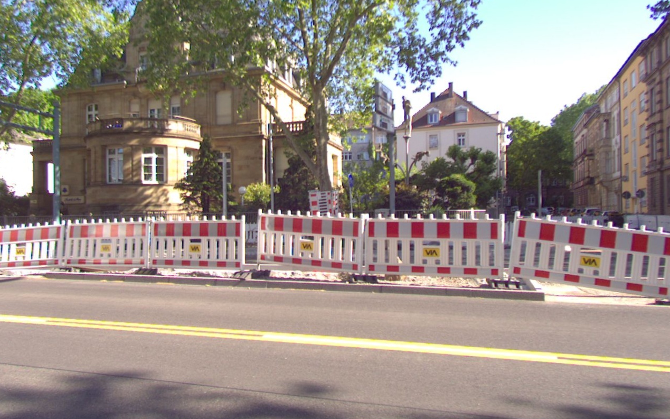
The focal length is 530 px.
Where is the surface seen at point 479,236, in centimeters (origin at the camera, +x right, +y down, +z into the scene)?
(221, 42, 840)

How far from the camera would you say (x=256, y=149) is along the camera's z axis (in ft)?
113

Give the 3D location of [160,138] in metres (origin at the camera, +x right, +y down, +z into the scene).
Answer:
(-11.00, -4.33, 32.28)

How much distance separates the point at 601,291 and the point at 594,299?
1413mm

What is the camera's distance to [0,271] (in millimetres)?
8683

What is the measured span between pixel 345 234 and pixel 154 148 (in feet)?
87.3

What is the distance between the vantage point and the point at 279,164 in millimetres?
35160

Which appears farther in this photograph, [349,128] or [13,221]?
[349,128]

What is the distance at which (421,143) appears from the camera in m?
66.1

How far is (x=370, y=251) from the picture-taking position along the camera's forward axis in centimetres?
2184

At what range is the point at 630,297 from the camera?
8.60 meters

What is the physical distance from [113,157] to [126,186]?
2.29 m

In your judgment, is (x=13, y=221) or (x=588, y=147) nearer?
(x=13, y=221)

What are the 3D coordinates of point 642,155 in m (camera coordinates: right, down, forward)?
(26.91, -4.63, 49.19)

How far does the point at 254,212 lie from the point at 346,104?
7.66m

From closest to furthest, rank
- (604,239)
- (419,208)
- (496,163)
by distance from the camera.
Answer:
(604,239), (419,208), (496,163)

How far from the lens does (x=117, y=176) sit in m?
32.2

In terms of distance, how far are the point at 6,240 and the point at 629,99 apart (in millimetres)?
57414

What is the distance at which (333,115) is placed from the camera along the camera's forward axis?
28516mm

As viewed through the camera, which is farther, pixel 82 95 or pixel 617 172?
pixel 617 172

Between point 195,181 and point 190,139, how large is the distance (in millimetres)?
6338

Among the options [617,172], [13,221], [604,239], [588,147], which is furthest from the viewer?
[588,147]

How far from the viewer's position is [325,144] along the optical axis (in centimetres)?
2342
